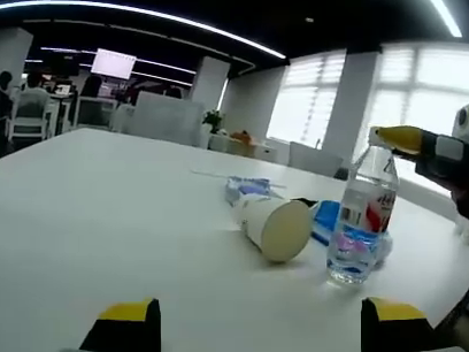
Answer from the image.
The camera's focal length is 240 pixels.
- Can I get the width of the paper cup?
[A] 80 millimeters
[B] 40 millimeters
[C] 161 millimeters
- A
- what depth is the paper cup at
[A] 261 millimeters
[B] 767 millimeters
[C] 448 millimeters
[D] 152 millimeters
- A
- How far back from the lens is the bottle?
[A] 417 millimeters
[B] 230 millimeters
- B
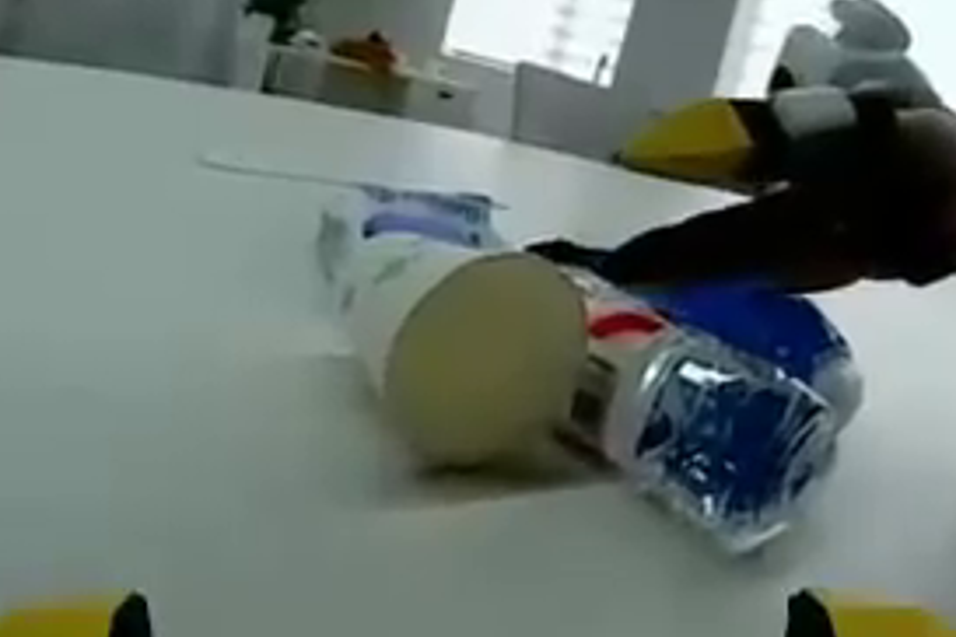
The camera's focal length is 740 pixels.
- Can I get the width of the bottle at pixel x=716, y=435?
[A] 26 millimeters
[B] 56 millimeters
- B
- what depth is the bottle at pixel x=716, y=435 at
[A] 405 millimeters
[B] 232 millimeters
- B
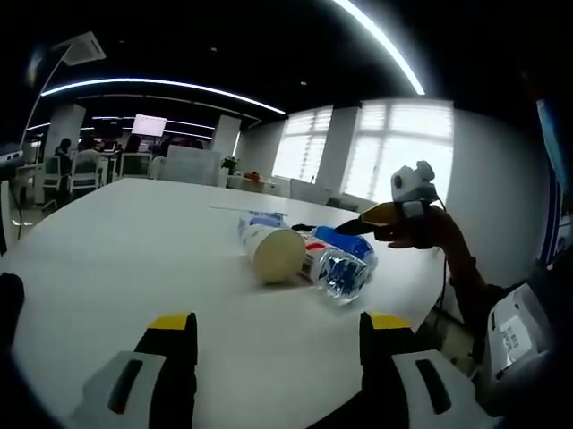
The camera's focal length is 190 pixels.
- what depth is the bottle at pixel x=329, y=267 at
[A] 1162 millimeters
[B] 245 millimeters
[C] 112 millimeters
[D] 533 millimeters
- B
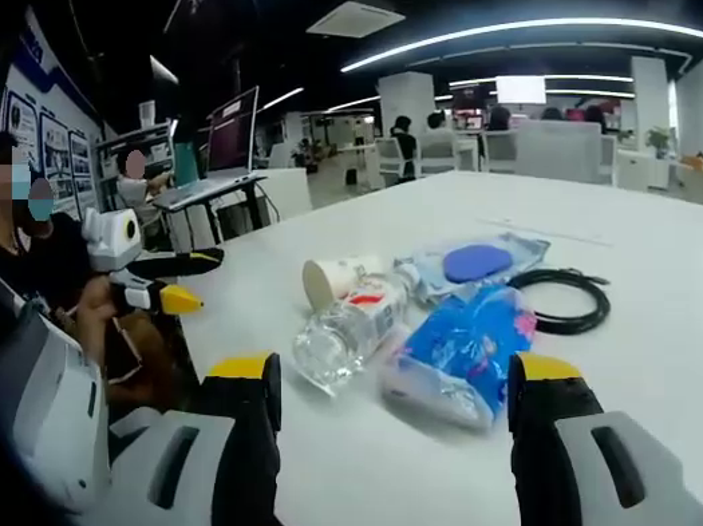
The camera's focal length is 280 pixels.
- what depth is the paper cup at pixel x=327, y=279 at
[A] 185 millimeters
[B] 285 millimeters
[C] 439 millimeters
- B
